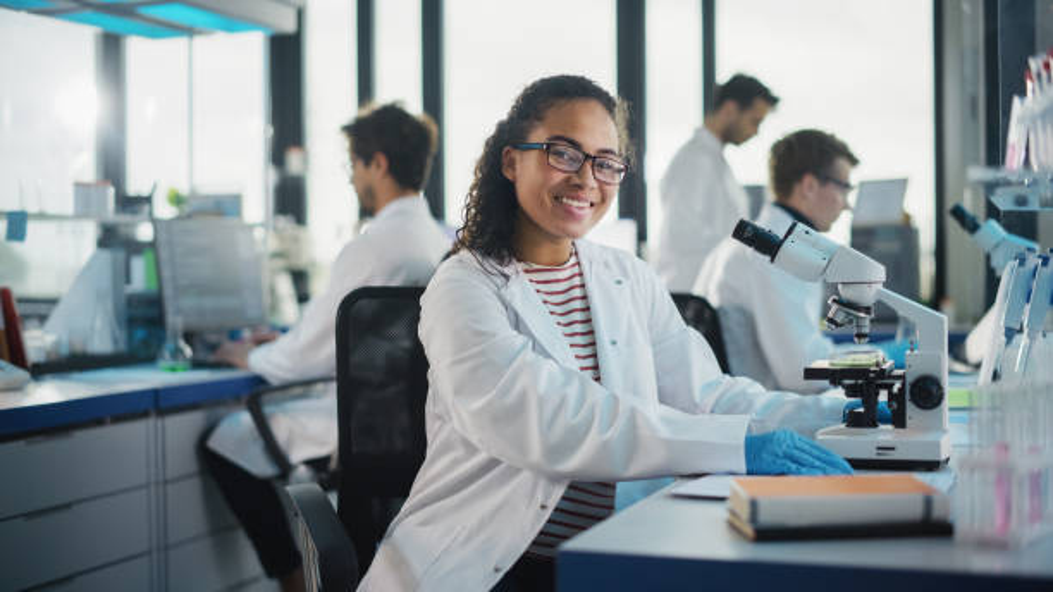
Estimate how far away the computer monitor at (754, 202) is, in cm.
491.8
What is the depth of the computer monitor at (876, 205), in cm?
338.1
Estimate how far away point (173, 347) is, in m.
3.117
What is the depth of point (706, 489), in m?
1.334
